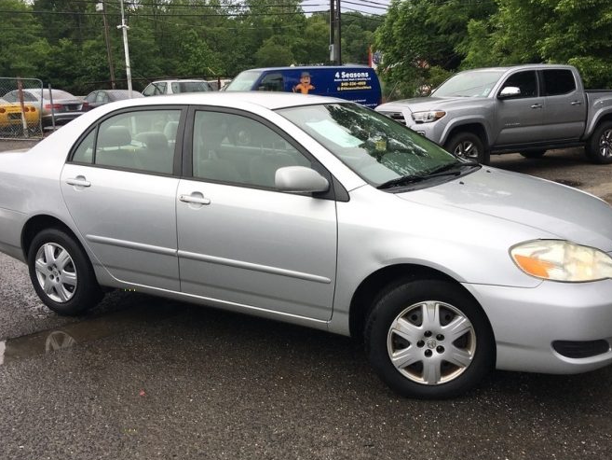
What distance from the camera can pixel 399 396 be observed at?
3.56 meters

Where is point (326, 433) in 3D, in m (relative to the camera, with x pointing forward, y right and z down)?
(3.23, 0.10, 1.00)

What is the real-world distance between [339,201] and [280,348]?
117cm

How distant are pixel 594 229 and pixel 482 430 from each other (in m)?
1.23

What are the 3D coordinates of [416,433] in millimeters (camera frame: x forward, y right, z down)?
(3202, 540, 989)

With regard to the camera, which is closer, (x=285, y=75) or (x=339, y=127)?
(x=339, y=127)

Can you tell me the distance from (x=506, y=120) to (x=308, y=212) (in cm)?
786

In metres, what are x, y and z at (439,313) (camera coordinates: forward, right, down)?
(3.38, 0.68, 0.43)

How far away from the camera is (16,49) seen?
53.8m

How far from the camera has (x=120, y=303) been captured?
5.31 m

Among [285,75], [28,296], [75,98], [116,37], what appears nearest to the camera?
[28,296]

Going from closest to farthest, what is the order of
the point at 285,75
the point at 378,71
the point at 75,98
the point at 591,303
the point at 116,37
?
the point at 591,303, the point at 285,75, the point at 75,98, the point at 378,71, the point at 116,37

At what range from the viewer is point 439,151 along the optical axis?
4.65m

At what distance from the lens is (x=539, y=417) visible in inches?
131

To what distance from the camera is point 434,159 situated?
4.43m

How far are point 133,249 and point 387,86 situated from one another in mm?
37118

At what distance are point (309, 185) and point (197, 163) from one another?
95cm

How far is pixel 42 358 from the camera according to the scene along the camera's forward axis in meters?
4.23

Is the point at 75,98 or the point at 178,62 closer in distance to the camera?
the point at 75,98

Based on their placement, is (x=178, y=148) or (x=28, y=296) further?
(x=28, y=296)

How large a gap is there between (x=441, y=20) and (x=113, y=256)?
31666 mm

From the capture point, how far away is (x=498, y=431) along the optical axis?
3195 mm

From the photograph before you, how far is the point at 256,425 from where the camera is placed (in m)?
3.32
